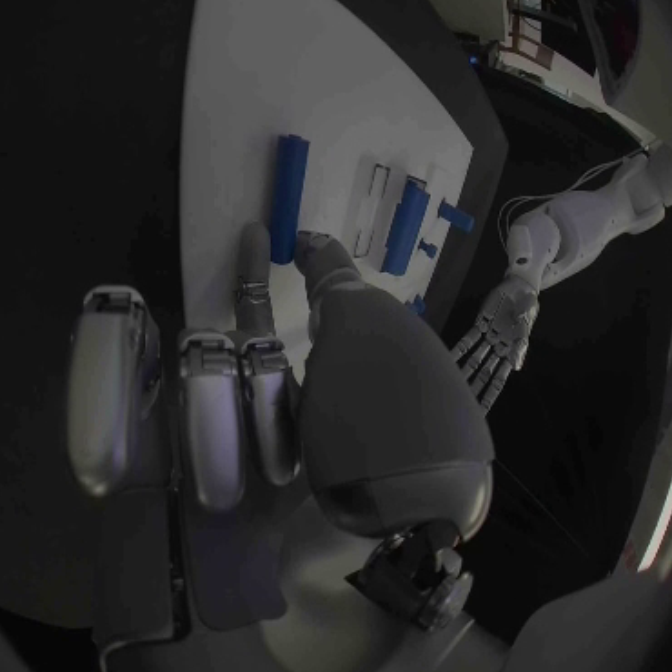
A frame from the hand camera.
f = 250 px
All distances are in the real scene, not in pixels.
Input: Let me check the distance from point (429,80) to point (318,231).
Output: About 0.161 metres.
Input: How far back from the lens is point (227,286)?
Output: About 0.126 metres.
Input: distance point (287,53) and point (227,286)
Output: About 0.104 metres.
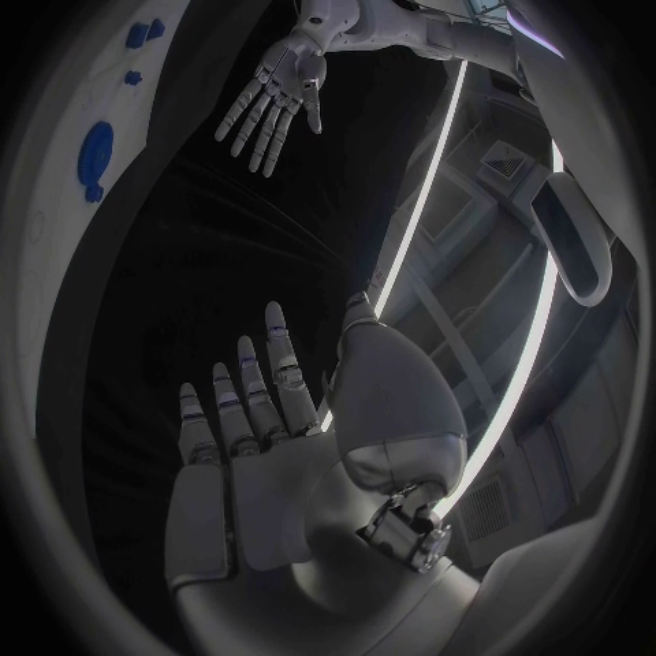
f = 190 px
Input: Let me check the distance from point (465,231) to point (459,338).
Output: About 1.092 metres.
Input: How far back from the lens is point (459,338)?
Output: About 1.710 metres.
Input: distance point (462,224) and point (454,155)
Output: About 1.064 metres.
